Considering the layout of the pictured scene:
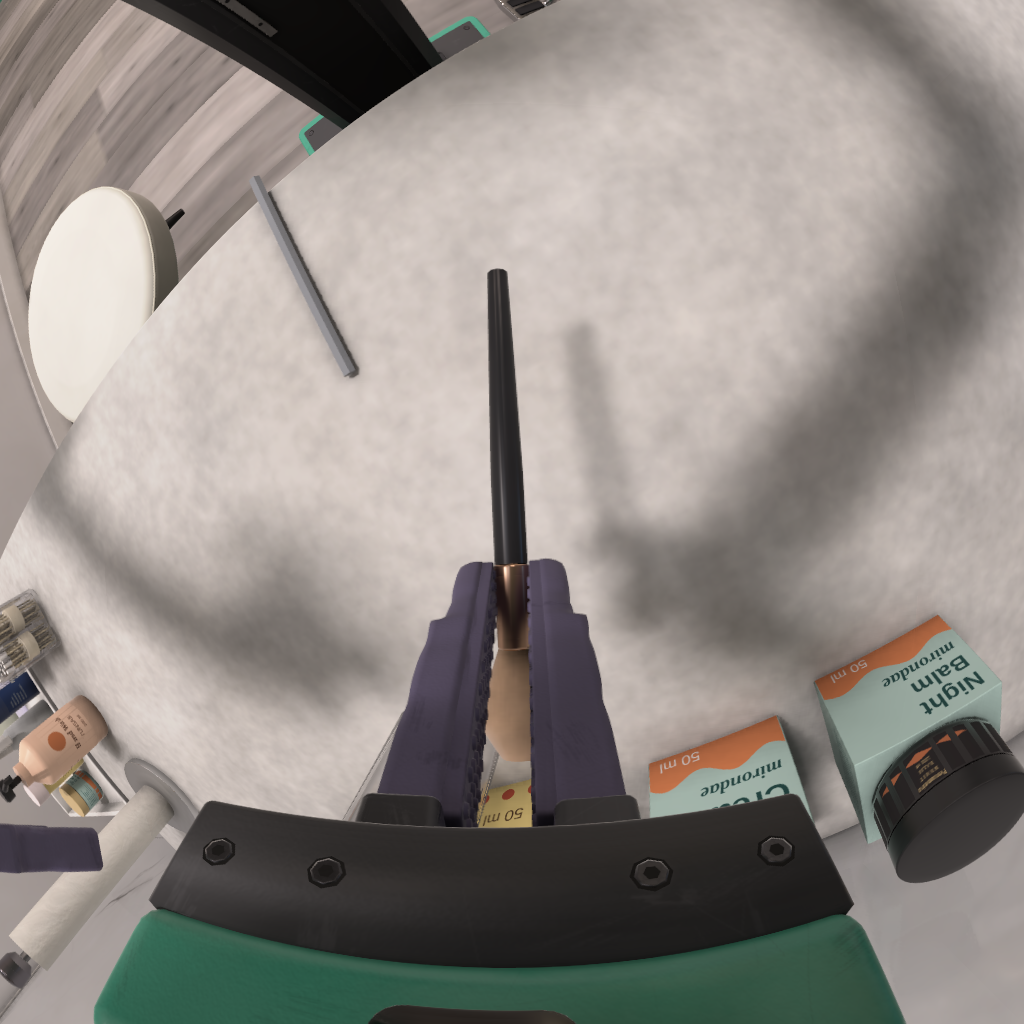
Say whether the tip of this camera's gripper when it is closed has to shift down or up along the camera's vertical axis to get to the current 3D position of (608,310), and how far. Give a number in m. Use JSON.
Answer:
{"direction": "up", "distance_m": 0.128}

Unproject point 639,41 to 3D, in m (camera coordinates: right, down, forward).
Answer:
(0.070, -0.260, 0.198)

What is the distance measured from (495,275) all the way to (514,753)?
0.164m

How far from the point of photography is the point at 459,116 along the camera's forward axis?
0.754 feet

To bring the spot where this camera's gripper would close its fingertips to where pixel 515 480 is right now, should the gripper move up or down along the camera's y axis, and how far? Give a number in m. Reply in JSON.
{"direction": "up", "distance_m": 0.033}

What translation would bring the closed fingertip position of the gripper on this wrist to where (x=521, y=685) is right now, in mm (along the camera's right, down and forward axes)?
(3, 31, -11)

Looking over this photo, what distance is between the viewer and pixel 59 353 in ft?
1.826

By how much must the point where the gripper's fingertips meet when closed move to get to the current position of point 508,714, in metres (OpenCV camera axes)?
(-0.001, 0.039, -0.014)

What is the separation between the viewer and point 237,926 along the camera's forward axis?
3.8 cm

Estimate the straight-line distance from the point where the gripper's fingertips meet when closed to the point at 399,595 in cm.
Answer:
18.1

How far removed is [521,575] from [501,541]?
0.040 feet

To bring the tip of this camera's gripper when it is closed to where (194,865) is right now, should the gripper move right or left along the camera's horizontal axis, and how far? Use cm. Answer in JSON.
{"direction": "left", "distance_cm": 3.9}

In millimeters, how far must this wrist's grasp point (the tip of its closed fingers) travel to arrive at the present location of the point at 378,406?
170

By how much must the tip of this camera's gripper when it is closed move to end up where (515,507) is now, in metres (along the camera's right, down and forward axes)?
(0.001, -0.025, -0.004)

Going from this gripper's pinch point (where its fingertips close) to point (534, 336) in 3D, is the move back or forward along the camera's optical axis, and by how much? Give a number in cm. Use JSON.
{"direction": "forward", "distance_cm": 9.8}

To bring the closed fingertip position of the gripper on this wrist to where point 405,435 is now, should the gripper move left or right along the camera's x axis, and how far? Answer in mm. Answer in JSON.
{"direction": "left", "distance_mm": 62}

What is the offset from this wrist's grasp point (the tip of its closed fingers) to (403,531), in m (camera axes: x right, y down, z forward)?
(-0.067, -0.011, 0.147)

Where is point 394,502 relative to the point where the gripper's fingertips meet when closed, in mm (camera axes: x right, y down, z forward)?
(-71, -29, 142)

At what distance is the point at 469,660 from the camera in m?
0.110
